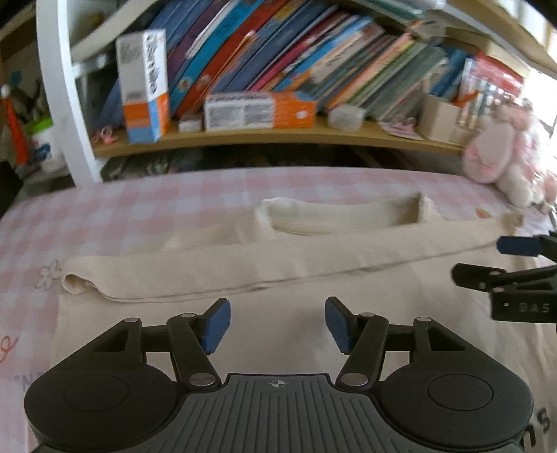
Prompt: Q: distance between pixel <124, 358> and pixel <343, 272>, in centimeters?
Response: 17.5

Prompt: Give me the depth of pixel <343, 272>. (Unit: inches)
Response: 8.1

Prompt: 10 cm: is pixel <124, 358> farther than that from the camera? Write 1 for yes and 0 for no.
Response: 0

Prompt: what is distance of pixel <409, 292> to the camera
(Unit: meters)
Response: 0.195

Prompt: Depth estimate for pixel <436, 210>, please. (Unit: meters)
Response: 0.239

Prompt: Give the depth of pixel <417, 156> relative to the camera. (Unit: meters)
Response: 0.412

